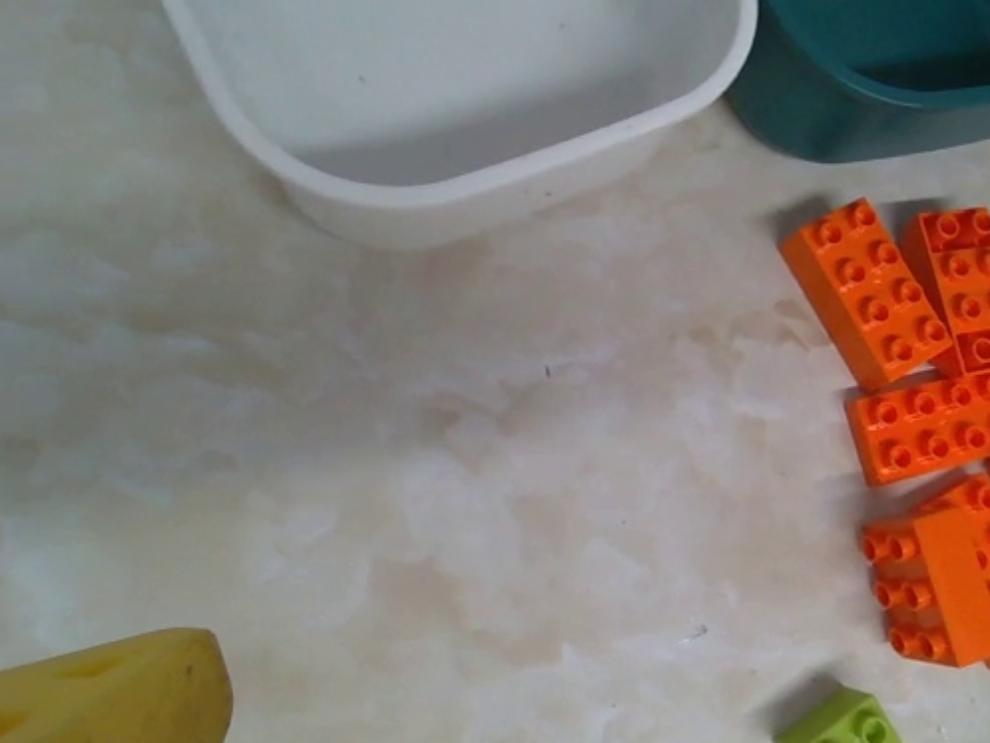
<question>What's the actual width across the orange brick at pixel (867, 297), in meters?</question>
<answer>~0.036 m</answer>
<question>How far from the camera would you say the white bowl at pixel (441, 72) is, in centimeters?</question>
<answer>~28.0 cm</answer>
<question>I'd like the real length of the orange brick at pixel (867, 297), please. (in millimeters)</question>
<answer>~61 mm</answer>
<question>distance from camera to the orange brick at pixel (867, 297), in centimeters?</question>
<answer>~27.9 cm</answer>
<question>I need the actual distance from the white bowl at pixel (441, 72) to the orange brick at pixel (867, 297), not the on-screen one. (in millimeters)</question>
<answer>~172 mm</answer>
